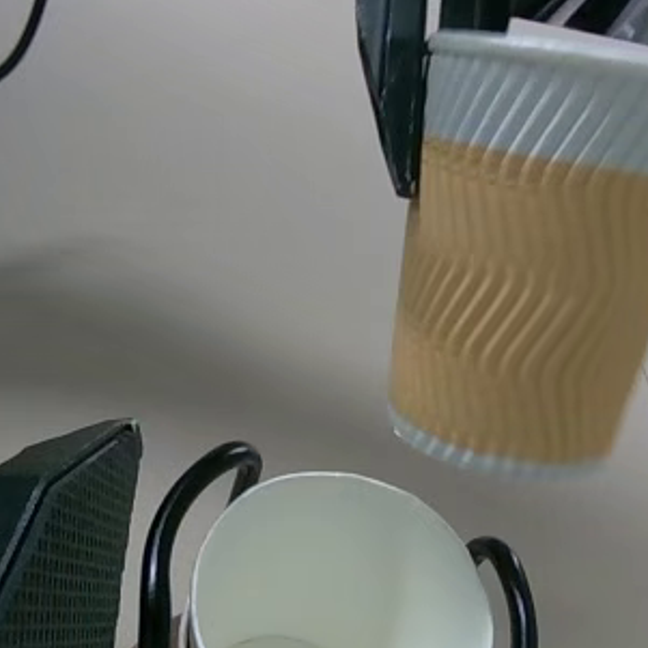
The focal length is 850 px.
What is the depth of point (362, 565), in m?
0.233
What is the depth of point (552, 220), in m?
0.158
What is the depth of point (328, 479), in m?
0.214
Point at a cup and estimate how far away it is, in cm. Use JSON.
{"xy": [567, 151], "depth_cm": 15.3}
